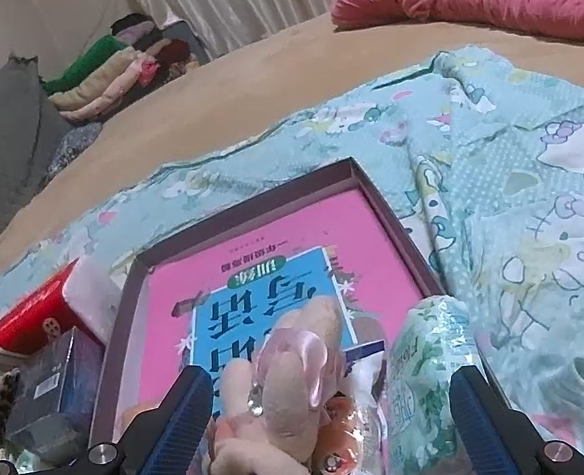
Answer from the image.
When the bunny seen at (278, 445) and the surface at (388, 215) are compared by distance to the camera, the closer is the bunny seen at (278, 445).
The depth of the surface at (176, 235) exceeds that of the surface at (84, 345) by 11.3cm.
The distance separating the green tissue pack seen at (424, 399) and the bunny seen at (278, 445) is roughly 5.7cm.
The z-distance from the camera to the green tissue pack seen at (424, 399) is 13.2cm.
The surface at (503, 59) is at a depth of 48.2cm.
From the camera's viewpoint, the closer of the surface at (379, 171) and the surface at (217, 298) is the surface at (217, 298).
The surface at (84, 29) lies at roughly 227.4cm from the camera.
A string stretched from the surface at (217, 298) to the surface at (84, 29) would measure 286.6cm.
